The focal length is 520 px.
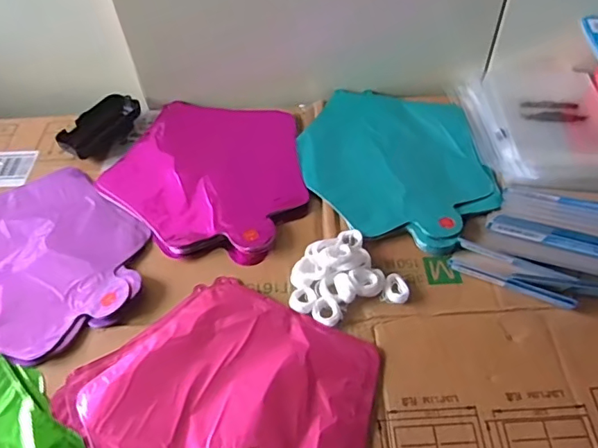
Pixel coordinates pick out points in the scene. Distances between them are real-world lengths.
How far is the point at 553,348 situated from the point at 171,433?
1.125ft

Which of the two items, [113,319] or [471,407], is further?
[113,319]

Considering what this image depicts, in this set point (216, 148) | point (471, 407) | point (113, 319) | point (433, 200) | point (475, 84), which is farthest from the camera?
point (475, 84)

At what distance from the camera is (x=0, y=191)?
2.034 feet

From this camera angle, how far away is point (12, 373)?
18.27 inches

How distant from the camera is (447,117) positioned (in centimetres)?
66.4

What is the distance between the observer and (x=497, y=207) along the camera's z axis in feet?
1.80

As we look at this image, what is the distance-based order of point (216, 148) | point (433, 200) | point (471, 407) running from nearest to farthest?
point (471, 407)
point (433, 200)
point (216, 148)

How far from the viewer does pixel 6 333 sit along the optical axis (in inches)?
19.29

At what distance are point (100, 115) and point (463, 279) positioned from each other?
1.619 ft

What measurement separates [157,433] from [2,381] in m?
0.15

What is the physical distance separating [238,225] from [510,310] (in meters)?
0.28

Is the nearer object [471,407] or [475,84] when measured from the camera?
[471,407]

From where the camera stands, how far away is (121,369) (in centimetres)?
46.2

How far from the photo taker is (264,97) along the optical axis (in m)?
0.72

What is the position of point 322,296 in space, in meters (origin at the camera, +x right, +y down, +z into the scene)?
(0.022, 0.069, 0.496)

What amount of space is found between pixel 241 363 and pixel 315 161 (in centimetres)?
26.3

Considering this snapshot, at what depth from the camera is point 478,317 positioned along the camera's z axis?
48.8 centimetres

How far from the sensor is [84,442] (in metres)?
0.42

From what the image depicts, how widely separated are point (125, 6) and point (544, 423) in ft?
2.02

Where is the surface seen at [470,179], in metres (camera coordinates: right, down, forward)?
(0.197, -0.051, 0.596)

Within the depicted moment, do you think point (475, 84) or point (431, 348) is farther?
point (475, 84)

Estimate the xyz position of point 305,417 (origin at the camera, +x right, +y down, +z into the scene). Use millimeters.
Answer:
(5, 159, 427)
